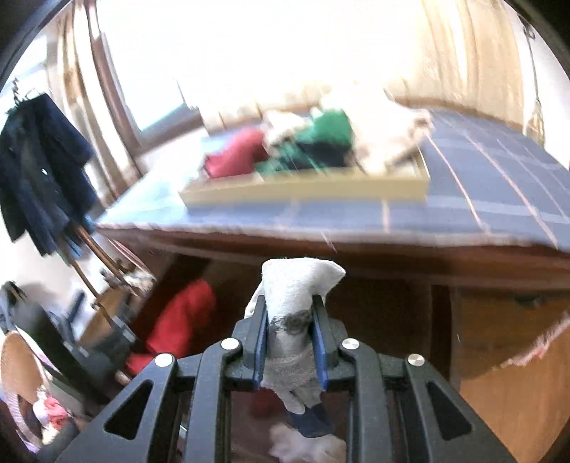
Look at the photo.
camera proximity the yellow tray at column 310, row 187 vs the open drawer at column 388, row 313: yellow tray
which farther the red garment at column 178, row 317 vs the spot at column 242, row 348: red garment at column 178, row 317
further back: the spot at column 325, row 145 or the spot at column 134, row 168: spot at column 134, row 168
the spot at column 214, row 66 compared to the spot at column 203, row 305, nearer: spot at column 203, row 305
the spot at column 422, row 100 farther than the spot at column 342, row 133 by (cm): 22
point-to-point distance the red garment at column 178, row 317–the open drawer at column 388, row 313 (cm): 30
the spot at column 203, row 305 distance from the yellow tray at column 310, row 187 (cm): 23
